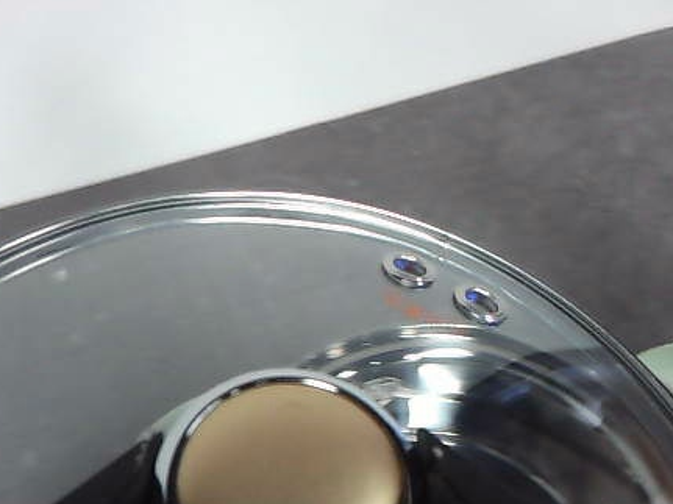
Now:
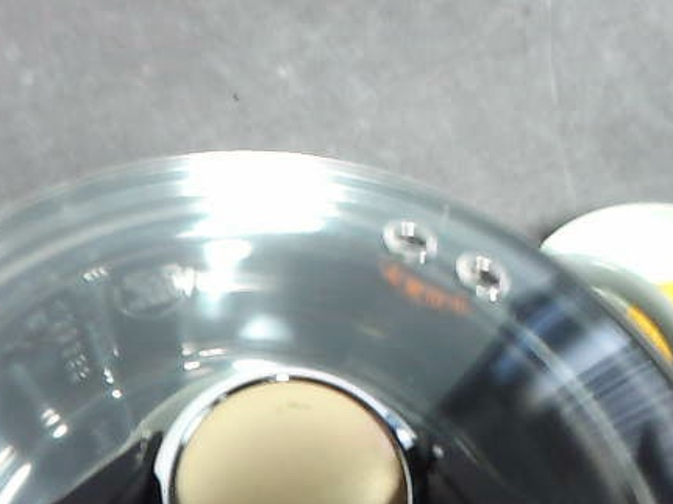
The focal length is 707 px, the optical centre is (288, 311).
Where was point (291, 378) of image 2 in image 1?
moved
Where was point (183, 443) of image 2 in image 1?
moved
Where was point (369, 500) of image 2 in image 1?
moved
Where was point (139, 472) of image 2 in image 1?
on the gripper
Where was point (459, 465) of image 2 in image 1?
on the gripper
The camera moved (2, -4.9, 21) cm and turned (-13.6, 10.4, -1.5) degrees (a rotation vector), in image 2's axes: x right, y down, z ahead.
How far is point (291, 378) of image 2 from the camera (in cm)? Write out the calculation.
In image 1: it moved, so can't triangulate
Depth: about 11.6 cm
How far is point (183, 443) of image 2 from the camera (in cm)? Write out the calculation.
In image 1: it moved, so can't triangulate
Depth: about 11.0 cm
